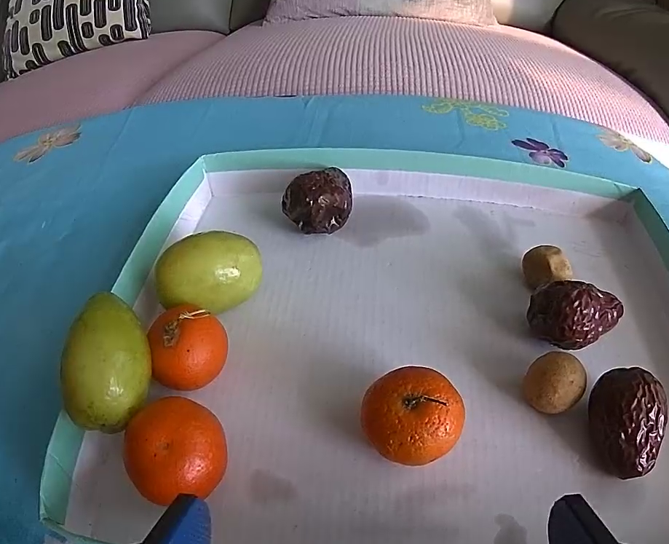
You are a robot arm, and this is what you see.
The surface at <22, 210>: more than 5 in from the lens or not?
Yes
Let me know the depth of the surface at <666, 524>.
About 12.2 cm from the camera.
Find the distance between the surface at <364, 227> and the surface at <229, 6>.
Somewhere around 92.0 cm.
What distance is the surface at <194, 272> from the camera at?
I'd estimate 18.8 cm.
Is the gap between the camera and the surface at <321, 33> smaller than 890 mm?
Yes
